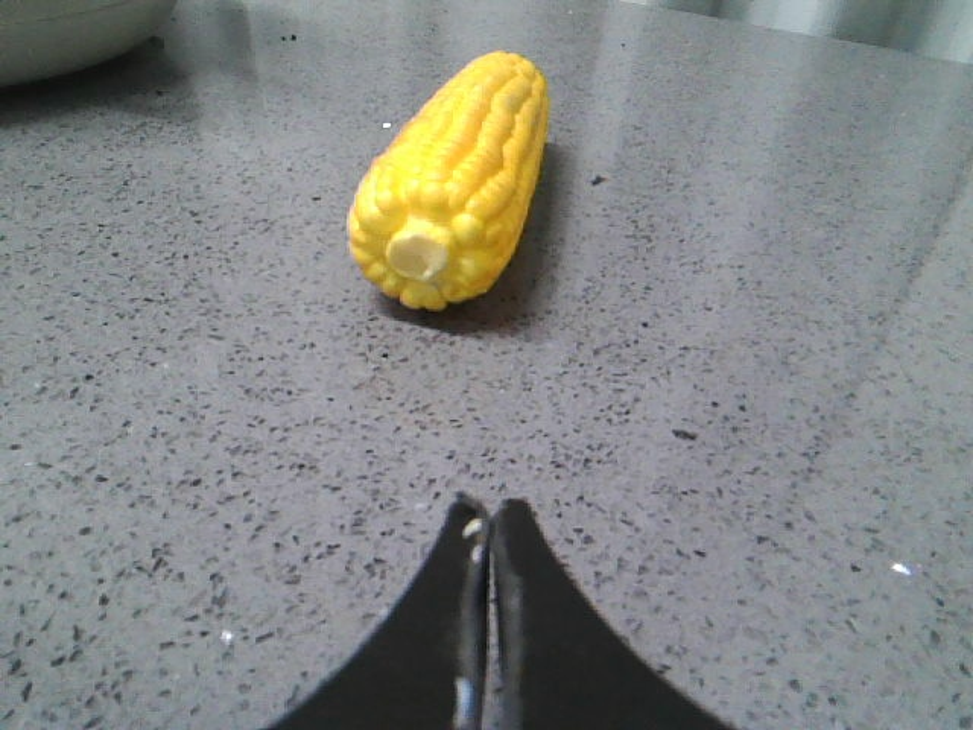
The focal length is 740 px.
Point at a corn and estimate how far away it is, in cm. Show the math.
Pixel: (452, 174)
Edge pixels: (394, 138), (527, 220)
Apparent span = sqrt((527 - 394)**2 + (220 - 138)**2) = 156 px
Real span ~ 4.8 cm
Depth = focal length * real span / apparent span = 740 * 4.8 / 156 = 22.8 cm
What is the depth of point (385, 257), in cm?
21.1
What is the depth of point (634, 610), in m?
0.155
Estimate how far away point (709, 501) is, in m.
0.181
